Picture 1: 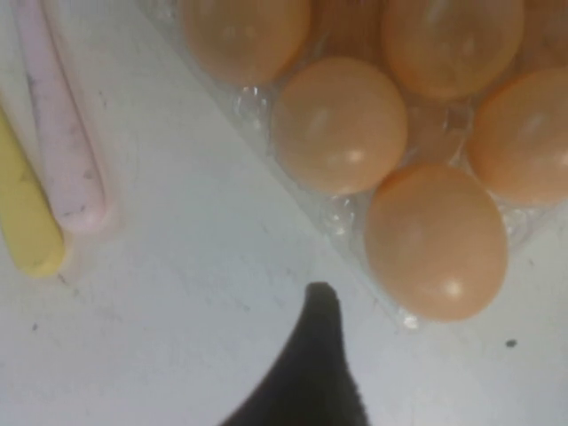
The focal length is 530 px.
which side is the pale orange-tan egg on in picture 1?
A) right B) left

A)

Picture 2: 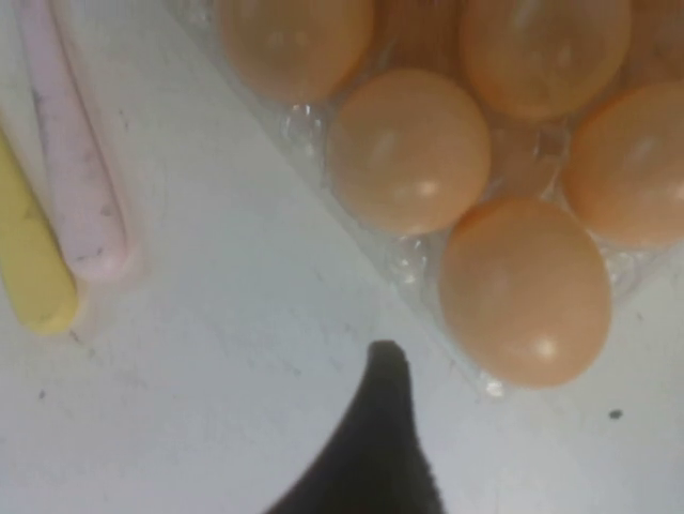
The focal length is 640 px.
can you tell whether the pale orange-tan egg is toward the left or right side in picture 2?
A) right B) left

A)

